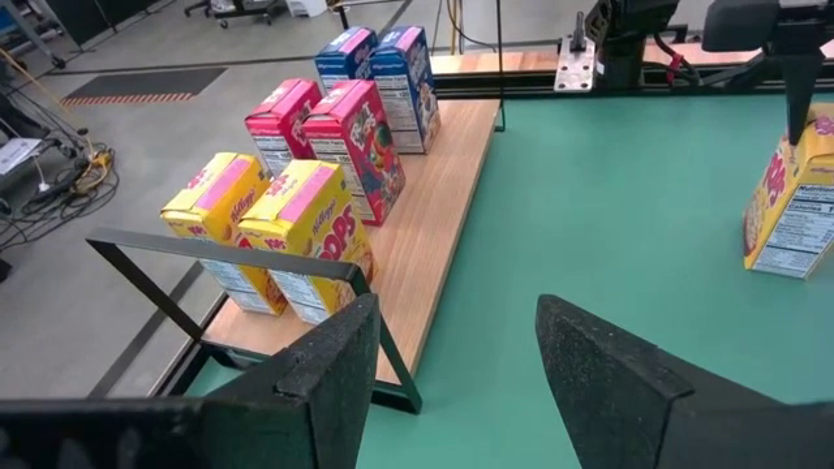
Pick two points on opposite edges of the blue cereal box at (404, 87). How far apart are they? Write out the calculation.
Actual size: about 13.5 cm
Edge pixels: (394, 27), (416, 153)
Apparent size = sqrt((416 - 394)^2 + (153 - 27)^2) = 128 px
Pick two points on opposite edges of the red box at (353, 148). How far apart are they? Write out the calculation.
Actual size: about 13.3 cm
Edge pixels: (333, 88), (378, 224)
Apparent size = sqrt((378 - 333)^2 + (224 - 88)^2) = 143 px
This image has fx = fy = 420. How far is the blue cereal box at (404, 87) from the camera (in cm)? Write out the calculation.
Distance from the camera = focal length * actual size / apparent size = 420 * 13.5 / 128 = 44.3 cm
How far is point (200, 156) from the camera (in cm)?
240.0
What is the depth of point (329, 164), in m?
0.30
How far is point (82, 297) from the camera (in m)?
1.77
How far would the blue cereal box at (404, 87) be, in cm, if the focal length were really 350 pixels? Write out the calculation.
Distance from the camera = focal length * actual size / apparent size = 350 * 13.5 / 128 = 36.9 cm
